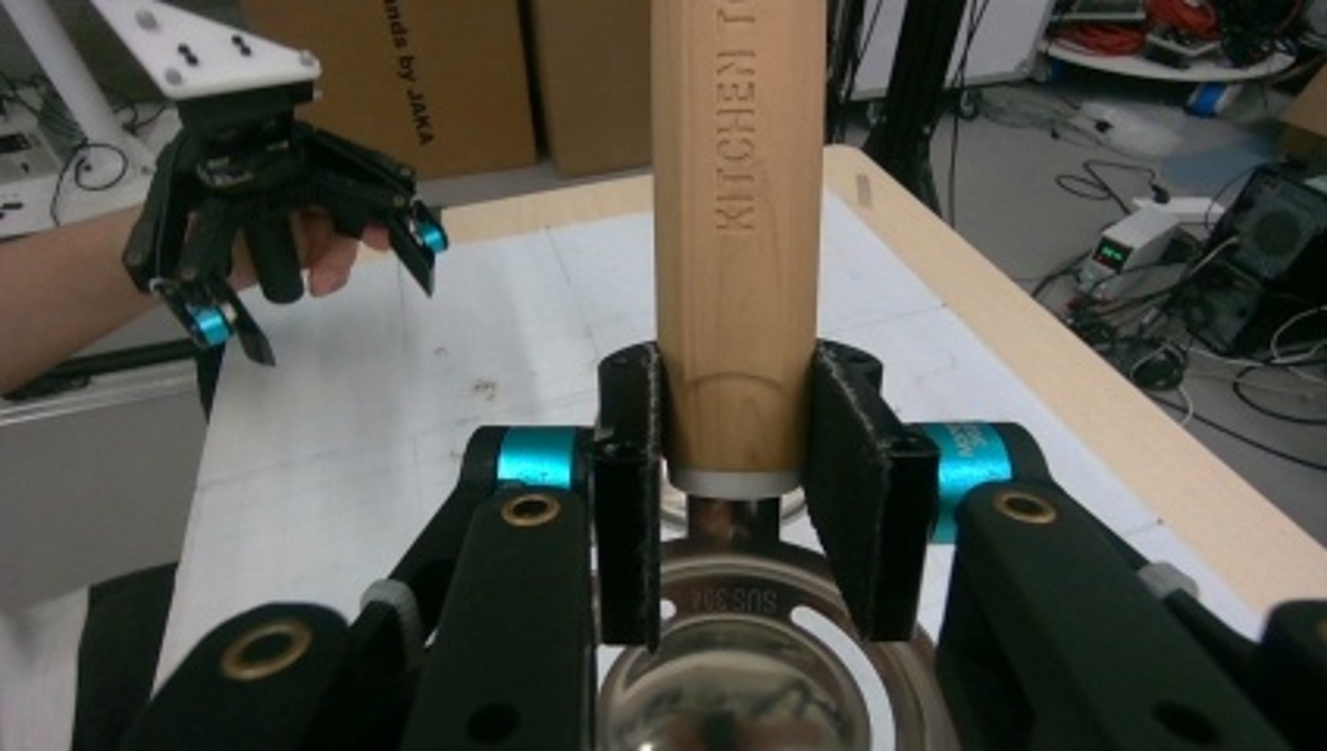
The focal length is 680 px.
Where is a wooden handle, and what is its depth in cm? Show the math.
Position in the image: (737, 201)
Opposite edges: (655, 250), (818, 250)
Span in pixels = 818 - 655 = 163 px
Real span ≈ 2.3 cm
Depth = focal length · real span / span in pixels = 680 · 2.3 / 163 = 9.6 cm
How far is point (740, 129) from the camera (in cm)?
9.3
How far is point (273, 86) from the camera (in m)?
0.307
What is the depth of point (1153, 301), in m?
1.437
